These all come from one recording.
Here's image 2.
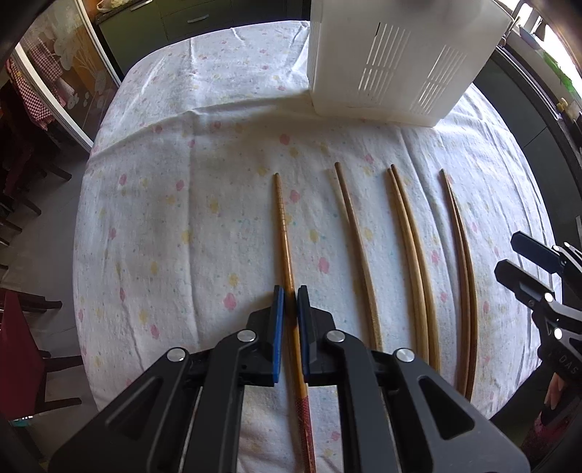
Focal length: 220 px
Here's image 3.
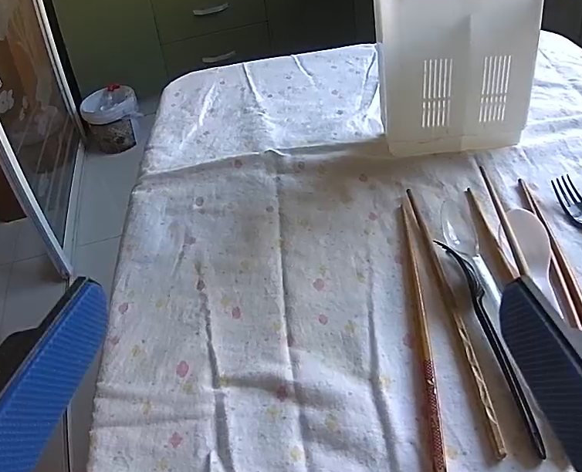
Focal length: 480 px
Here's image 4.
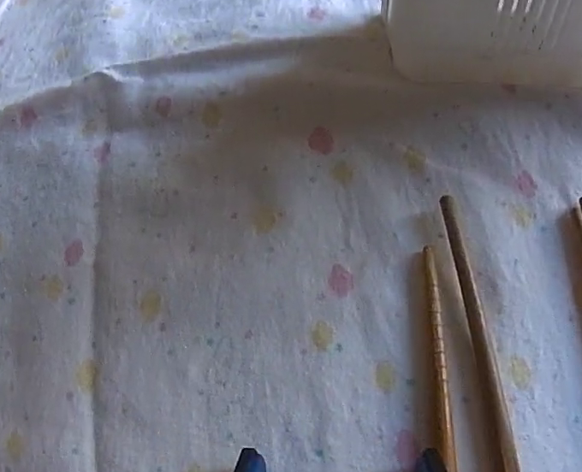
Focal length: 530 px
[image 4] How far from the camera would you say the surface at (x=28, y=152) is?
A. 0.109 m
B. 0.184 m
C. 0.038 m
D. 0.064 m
B
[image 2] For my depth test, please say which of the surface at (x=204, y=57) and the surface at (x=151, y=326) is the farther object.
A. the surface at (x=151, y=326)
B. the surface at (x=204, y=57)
B
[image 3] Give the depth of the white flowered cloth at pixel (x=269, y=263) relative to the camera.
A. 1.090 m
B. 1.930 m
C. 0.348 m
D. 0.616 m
C
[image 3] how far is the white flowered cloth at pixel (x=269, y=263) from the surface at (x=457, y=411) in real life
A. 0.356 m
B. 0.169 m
B
